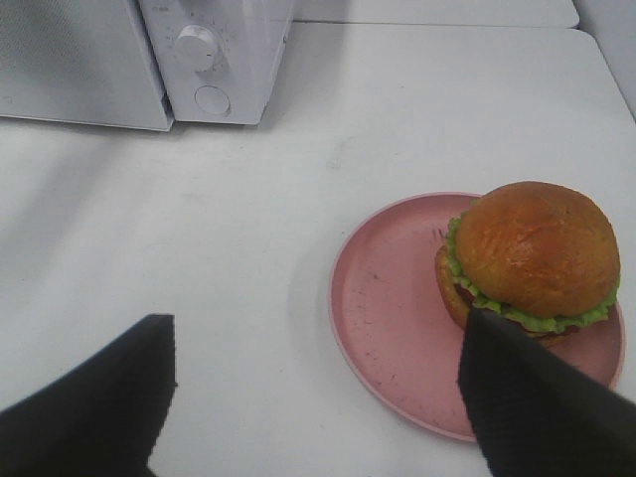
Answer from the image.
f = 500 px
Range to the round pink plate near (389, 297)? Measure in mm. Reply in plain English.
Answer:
Seen from the camera, the round pink plate near (389, 297) lies at a depth of 398 mm.
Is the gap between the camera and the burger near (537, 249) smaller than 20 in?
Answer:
yes
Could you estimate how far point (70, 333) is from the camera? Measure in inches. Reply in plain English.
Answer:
From the viewpoint of this photo, point (70, 333) is 15.5 in away.
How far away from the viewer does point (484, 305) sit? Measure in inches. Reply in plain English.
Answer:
The z-distance from the camera to point (484, 305) is 12.9 in.
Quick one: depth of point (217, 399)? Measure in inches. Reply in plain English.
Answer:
The camera is separated from point (217, 399) by 14.0 in.
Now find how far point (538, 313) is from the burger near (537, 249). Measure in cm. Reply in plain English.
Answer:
Measured in 3D, the distance from the burger near (537, 249) to point (538, 313) is 4.2 cm.
